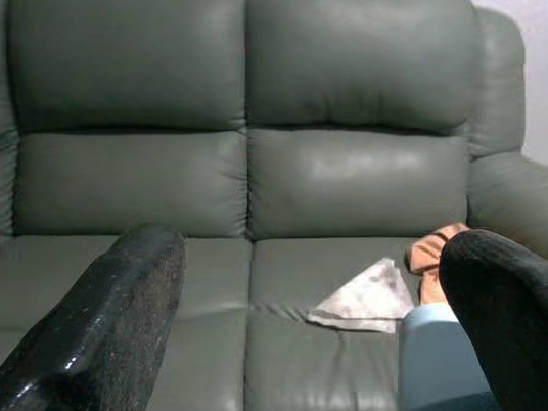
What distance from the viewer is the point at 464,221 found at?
948mm

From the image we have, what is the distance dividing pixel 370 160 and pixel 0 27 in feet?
2.736

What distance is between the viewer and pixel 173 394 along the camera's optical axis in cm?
55.7

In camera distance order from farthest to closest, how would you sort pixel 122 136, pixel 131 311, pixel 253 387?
pixel 122 136 → pixel 253 387 → pixel 131 311

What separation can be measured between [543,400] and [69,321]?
3.00 inches

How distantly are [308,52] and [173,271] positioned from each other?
85.7 centimetres

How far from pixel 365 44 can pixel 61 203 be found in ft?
2.381

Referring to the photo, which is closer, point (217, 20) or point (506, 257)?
point (506, 257)

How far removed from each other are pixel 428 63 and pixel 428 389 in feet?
2.318

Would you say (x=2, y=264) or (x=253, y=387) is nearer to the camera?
(x=253, y=387)

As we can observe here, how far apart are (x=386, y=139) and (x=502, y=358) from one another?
90.8 cm

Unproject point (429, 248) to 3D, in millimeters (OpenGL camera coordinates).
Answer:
(307, -85, -809)

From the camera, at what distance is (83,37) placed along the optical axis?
871 mm

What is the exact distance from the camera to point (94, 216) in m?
0.891

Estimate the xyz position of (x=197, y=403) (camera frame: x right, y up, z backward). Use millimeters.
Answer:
(-101, -262, -550)

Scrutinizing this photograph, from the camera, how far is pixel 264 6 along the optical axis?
889 millimetres

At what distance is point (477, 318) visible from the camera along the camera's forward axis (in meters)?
0.087

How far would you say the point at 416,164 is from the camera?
0.927m

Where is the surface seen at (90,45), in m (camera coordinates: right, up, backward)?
(-0.379, 0.330, -0.871)

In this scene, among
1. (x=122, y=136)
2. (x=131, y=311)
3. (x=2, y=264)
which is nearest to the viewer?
(x=131, y=311)

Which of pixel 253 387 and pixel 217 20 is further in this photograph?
pixel 217 20

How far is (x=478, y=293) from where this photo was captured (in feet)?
0.280

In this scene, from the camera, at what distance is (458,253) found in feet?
0.304
